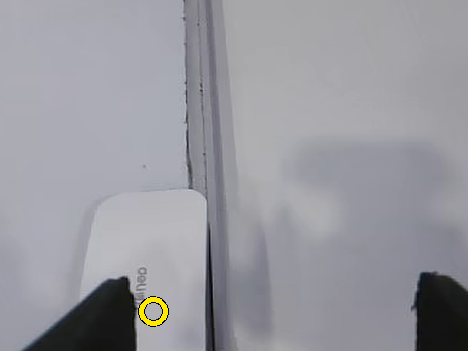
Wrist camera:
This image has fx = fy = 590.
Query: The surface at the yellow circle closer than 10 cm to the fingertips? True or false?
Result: False.
